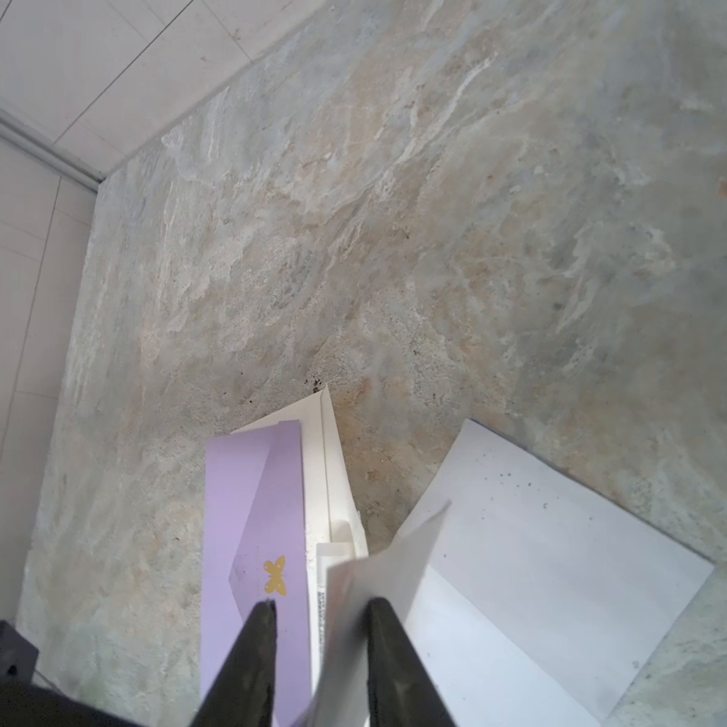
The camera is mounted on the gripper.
Fill the blank with right or left so the sentence is incorrect for the camera view: 'The gripper is not to the ___ of the letter at <538, 567>.' Answer: left
Of the envelope at <251, 504> and the letter at <538, 567>, how many sit further right in the photo than the letter at <538, 567>: one or none? Answer: none
If you faced the camera, which of your ears, left or right, would be nearer to the envelope at <251, 504>? Answer: right
